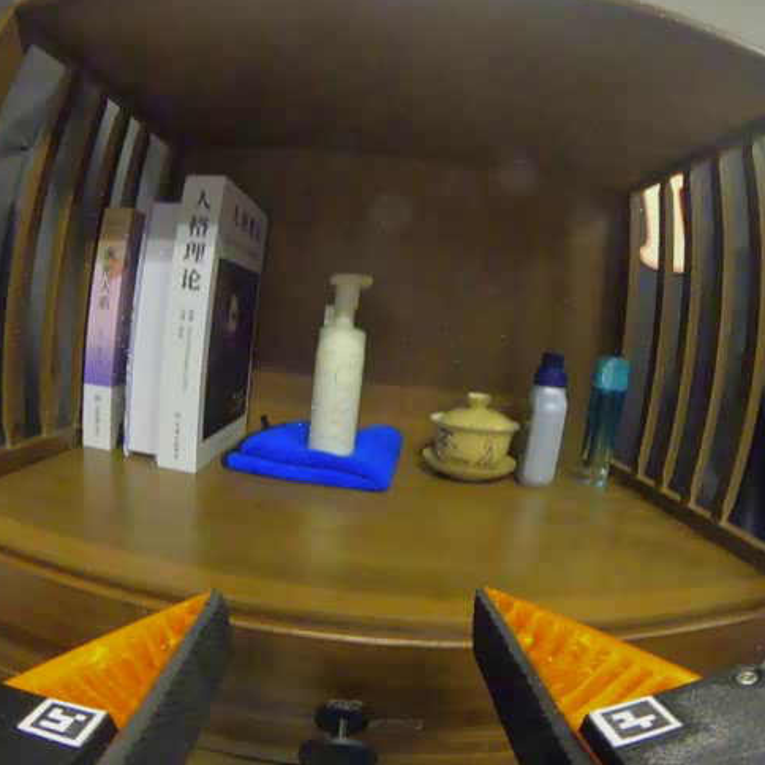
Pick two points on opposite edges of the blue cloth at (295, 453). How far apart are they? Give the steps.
True size ~ 13.5 cm
Opposite edges: (238, 450), (397, 459)
Size in pixels = sqrt((397 - 238)**2 + (459 - 450)**2) = 159 px
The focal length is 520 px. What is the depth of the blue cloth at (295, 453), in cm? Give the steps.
Depth = focal length * true size / size in pixels = 520 * 13.5 / 159 = 44.2 cm
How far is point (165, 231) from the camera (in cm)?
38.0
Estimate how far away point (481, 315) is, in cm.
54.4
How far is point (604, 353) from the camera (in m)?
0.540
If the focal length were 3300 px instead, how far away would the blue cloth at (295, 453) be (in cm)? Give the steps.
Depth = focal length * true size / size in pixels = 3300 * 13.5 / 159 = 280.2 cm
